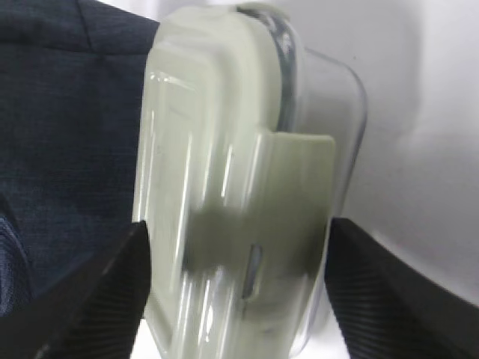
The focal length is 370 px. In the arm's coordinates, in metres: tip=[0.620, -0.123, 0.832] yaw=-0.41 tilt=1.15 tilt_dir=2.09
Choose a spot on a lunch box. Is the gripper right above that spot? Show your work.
Lunch box: at (217, 187)
Spot straight below the gripper: (237, 242)
Error right in the image ≈ 0.005 m, after correcting for the viewing angle (in raw pixels, the point is left of the landing spot)
Error up in the image ≈ 0.018 m
Image right, in the arm's axes = (cos(yaw), sin(yaw)) = (cos(-0.41), sin(-0.41)) = (0.917, -0.399)
Image up, in the arm's axes = (-sin(yaw), cos(yaw)) = (0.399, 0.917)
Move = error right × image right + error up × image up = 0.005 × (0.917, -0.399) + 0.018 × (0.399, 0.917) = (0.012, 0.015) m
Target = tip + move = (0.620, -0.123) + (0.012, 0.015) = (0.632, -0.108) m
Length of the move = √(0.012² + 0.015²) = 0.019 m
Lined up (within 0.02 m)? 0.019 < 0.02, so yes
